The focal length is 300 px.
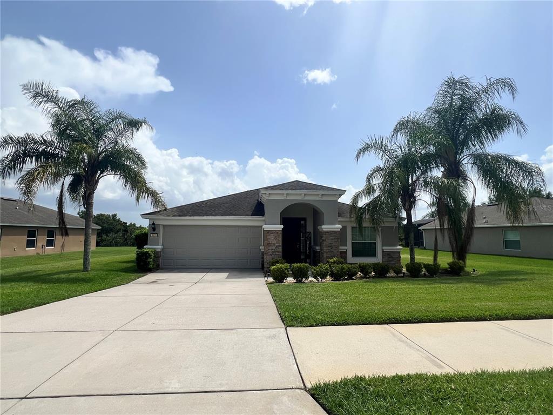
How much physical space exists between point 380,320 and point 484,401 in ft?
8.66

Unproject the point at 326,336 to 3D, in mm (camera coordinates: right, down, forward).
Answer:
(820, 2092, 4848)

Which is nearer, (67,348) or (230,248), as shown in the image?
(67,348)

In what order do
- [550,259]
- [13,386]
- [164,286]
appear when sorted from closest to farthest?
1. [13,386]
2. [164,286]
3. [550,259]

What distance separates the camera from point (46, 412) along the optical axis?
2.86 meters

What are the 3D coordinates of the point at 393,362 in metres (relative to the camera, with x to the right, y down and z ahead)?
(1.53, 2.03, 3.91)

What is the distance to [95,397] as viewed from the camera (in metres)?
3.12

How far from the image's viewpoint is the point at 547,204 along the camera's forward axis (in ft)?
69.7

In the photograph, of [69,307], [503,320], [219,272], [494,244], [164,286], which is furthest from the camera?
[494,244]

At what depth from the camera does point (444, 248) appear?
2902cm

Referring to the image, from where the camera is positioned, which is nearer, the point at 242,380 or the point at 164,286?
the point at 242,380

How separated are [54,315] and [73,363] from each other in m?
3.01

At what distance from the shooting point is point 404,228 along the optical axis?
13844 millimetres

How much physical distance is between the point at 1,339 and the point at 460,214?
1396 centimetres

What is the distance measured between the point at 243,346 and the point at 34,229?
2736cm

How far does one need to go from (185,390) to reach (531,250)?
83.1ft

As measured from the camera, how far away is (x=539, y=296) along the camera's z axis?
743 centimetres

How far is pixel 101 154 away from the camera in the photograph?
1284cm

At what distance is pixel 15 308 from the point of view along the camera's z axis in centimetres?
674

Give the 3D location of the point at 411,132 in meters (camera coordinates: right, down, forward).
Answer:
(6.09, -3.41, 13.50)

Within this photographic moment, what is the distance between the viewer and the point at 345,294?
7.86 m

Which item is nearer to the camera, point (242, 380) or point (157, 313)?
point (242, 380)

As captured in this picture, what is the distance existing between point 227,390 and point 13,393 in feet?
7.51
